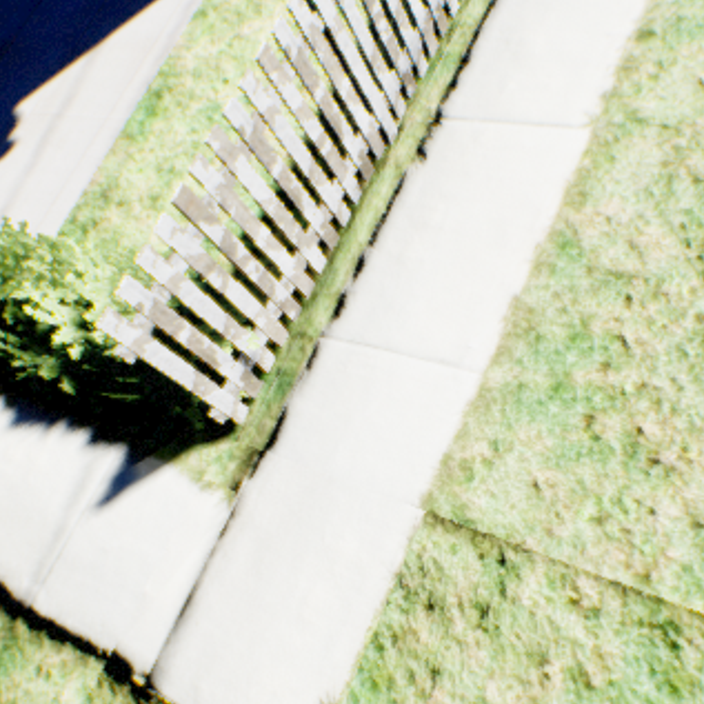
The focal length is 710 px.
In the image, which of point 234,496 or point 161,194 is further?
point 161,194

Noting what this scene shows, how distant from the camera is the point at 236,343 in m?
4.53

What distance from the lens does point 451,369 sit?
4130mm

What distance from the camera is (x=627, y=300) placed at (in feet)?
12.5

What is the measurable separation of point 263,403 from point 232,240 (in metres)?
1.02

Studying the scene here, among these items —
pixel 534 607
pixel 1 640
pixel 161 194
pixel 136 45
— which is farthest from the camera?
pixel 136 45

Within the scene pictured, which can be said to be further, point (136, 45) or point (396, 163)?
point (136, 45)

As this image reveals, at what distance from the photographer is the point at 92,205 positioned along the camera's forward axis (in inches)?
269

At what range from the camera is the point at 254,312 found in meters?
4.60

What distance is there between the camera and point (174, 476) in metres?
4.70

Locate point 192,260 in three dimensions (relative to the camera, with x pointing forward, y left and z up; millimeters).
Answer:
(4154, 863, 476)

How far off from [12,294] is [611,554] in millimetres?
4544

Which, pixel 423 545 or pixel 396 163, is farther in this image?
pixel 396 163

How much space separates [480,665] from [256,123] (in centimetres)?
324

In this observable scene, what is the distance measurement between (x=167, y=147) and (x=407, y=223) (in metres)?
2.87

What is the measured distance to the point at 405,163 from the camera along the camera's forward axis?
513cm

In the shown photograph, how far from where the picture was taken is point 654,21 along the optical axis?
15.5 feet

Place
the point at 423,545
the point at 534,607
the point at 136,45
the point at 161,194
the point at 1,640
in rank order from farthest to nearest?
the point at 136,45 → the point at 161,194 → the point at 1,640 → the point at 423,545 → the point at 534,607

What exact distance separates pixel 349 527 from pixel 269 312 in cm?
157

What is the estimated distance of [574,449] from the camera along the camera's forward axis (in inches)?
139

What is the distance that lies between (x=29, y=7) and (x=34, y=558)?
283 inches

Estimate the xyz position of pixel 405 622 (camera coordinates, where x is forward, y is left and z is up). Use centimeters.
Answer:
(350, -28, -140)

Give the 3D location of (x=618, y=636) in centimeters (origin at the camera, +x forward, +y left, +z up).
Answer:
(300, -122, -130)
